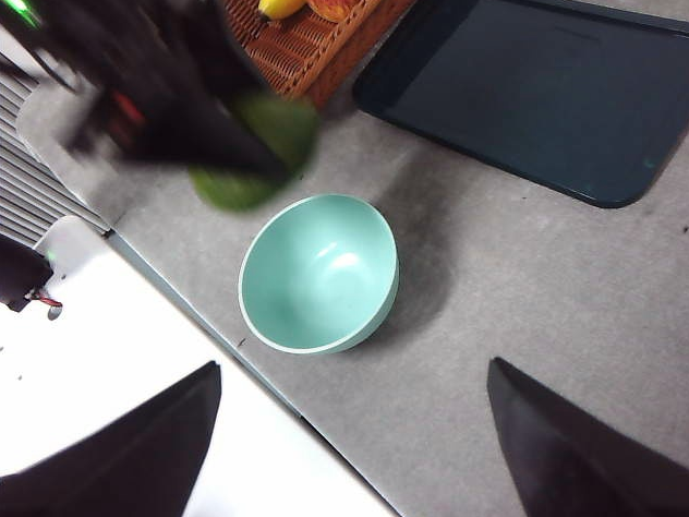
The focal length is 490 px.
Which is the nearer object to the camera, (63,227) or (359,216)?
(359,216)

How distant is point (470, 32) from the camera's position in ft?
1.46

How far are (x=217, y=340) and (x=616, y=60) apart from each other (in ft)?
1.28

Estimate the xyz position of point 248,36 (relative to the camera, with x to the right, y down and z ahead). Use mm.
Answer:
(-109, -251, 560)

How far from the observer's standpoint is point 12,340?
1.683ft

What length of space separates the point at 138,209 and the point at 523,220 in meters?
0.39

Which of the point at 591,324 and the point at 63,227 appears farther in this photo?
the point at 63,227

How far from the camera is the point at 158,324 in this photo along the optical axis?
448 mm

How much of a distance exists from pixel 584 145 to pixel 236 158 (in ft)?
0.85

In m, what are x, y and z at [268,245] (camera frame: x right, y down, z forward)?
(-0.058, -0.010, 0.378)

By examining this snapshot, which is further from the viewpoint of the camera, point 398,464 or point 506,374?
point 398,464

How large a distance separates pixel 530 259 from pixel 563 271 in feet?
0.07

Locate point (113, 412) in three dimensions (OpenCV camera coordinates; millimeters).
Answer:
(-197, 132, 427)

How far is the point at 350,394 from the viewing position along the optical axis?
1.165 feet

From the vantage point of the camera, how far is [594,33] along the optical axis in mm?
393

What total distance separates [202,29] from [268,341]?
0.19 metres

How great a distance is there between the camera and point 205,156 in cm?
23.2

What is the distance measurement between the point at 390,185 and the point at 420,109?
76 millimetres

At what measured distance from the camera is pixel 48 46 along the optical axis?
8.07 inches

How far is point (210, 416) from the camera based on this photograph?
0.12m

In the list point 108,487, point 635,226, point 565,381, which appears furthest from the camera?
point 635,226

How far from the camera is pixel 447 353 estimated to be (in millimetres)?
339

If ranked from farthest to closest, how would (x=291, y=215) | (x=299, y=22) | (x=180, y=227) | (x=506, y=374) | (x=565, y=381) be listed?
(x=299, y=22) > (x=180, y=227) > (x=291, y=215) > (x=565, y=381) > (x=506, y=374)
